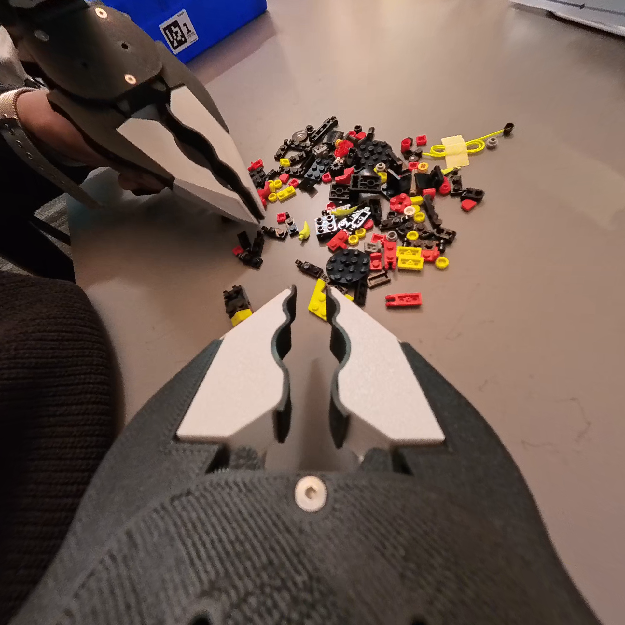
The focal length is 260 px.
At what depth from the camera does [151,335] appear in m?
0.21

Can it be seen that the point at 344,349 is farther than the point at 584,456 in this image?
No

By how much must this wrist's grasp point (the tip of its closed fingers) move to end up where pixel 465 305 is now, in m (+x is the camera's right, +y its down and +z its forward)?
(0.097, 0.010, 0.014)

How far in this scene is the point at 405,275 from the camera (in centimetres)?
18.3

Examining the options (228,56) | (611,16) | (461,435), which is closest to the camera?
(461,435)

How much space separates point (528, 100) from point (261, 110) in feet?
0.83

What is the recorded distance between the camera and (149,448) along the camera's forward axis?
0.200ft

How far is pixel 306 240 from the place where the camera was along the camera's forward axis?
214 mm

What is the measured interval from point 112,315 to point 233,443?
0.765ft

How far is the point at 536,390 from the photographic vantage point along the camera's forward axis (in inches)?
5.57

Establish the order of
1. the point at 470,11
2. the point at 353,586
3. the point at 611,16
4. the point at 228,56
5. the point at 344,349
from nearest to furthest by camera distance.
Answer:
the point at 353,586
the point at 344,349
the point at 611,16
the point at 470,11
the point at 228,56

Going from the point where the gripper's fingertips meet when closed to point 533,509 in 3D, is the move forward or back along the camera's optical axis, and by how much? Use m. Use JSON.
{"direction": "back", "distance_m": 0.101}

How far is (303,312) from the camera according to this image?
0.19 meters

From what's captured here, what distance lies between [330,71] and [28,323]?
14.41 inches

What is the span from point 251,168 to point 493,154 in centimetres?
20.8

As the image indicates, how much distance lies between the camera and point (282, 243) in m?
0.22

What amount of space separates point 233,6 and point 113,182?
293 millimetres

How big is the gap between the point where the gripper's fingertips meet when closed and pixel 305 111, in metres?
0.23

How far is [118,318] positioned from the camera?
229mm

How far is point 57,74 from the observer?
0.15 meters

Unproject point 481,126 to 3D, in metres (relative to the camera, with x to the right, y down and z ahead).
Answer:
(0.138, -0.153, 0.215)

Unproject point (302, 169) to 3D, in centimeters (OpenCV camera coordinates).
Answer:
(-0.9, -13.1, 23.9)

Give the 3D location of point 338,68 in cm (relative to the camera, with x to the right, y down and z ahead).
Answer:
(2.9, -26.9, 28.9)

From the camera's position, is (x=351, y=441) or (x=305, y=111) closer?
(x=351, y=441)

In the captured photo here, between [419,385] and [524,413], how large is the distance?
0.350 ft

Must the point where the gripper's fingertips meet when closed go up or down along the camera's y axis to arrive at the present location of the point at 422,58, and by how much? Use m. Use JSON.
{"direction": "up", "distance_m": 0.240}
